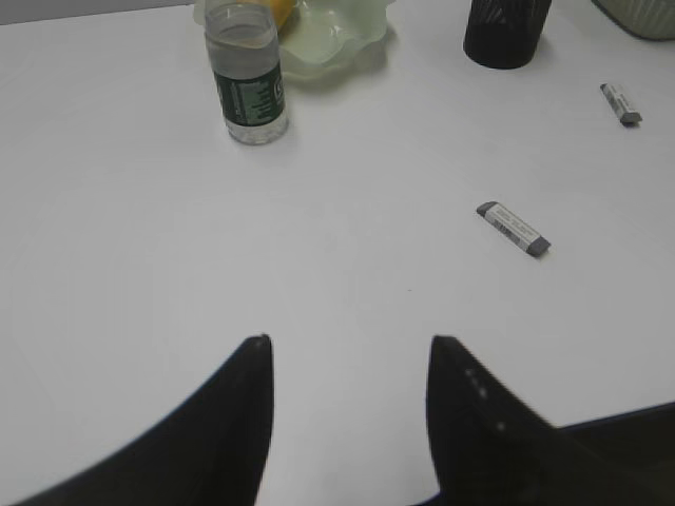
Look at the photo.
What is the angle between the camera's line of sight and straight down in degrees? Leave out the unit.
35
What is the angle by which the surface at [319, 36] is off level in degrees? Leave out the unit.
1
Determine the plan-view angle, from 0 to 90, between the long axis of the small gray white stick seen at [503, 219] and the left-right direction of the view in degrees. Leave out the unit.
52
